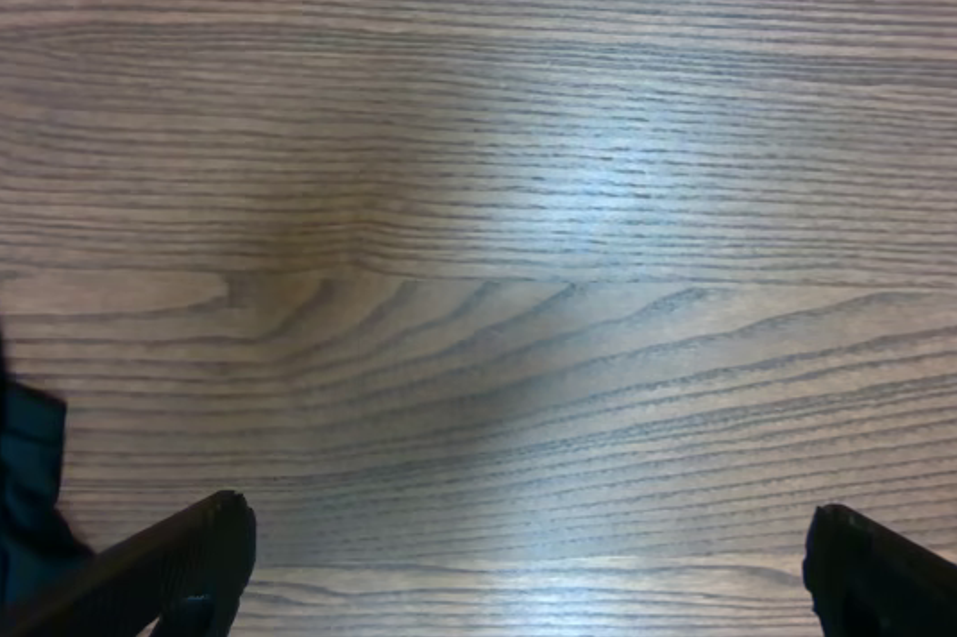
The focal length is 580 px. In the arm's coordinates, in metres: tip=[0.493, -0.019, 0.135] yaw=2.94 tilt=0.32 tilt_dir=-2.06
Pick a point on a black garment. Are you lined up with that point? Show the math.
Black garment: at (20, 548)
Where the gripper would land: (499, 351)
Offset right in the image ≈ -0.179 m
Offset up in the image ≈ -0.072 m
Image right, in the arm's axes = (cos(yaw), sin(yaw)) = (cos(2.94), sin(2.94)) = (-0.980, 0.200)
Image up, in the arm's axes = (-sin(yaw), cos(yaw)) = (-0.200, -0.980)
Move = offset right * image right + offset up * image up = -0.179 * (-0.980, 0.200) + (-0.072) * (-0.200, -0.980) = (0.190, 0.035) m
New position = tip + move = (0.493, -0.019) + (0.190, 0.035) = (0.683, 0.016) m
Length of the move = sqrt(0.190^2 + 0.035^2) = 0.193 m
Lined up (within 0.02 m)? 0.193 >= 0.02, so no
